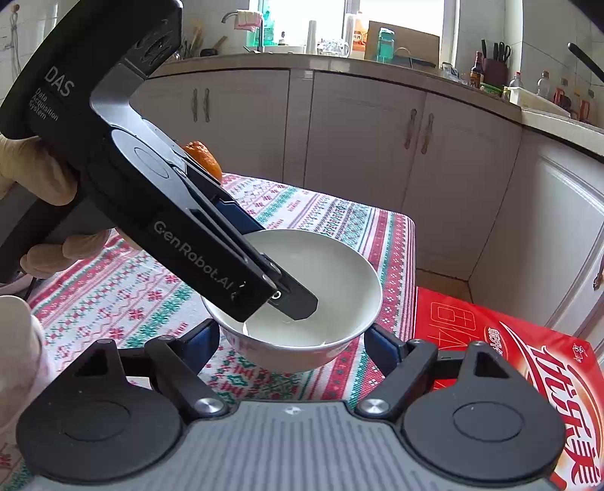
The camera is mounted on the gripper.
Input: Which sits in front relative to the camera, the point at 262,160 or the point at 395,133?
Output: The point at 395,133 is closer to the camera.
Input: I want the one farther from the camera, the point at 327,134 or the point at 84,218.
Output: The point at 327,134.
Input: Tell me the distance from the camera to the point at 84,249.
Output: 10.4cm.
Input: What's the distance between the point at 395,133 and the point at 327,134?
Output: Somewhere around 23.5cm.
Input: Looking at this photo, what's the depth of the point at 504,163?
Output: The depth is 73.1cm.
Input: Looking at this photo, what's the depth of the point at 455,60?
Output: Around 92.3cm.
